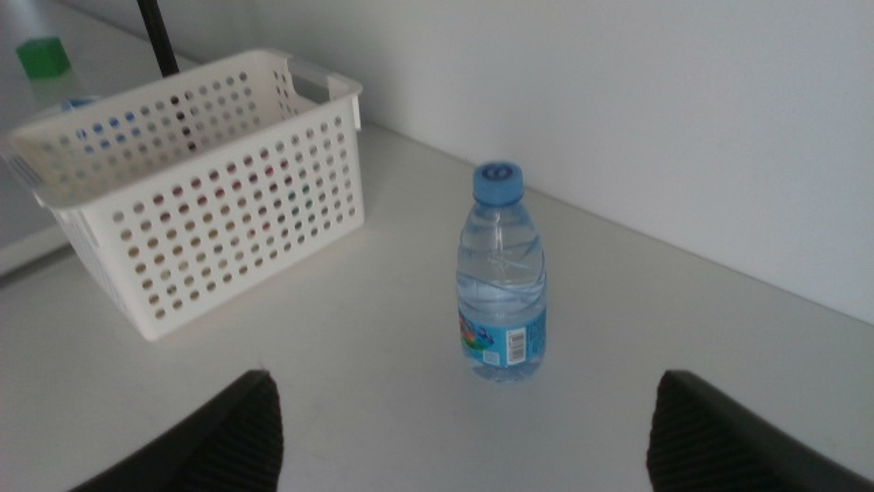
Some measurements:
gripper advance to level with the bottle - 0.275 m.
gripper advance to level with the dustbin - 0.374 m.
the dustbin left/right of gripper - Left.
